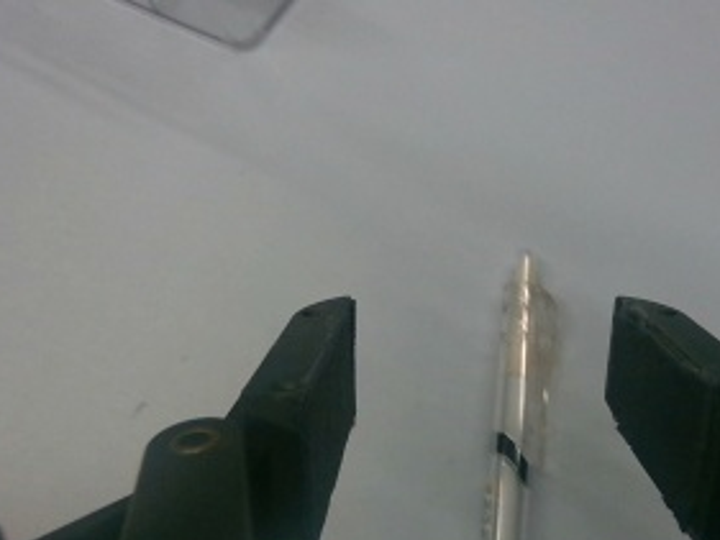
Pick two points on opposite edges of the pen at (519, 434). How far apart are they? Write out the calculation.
Real size ≈ 1.3 cm
Endpoints: (494, 432), (543, 437)
Size in the image = √((543 - 494)² + (437 - 432)²) = 49 px
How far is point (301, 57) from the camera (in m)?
0.201
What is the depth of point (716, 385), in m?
0.071
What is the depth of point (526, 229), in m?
0.174
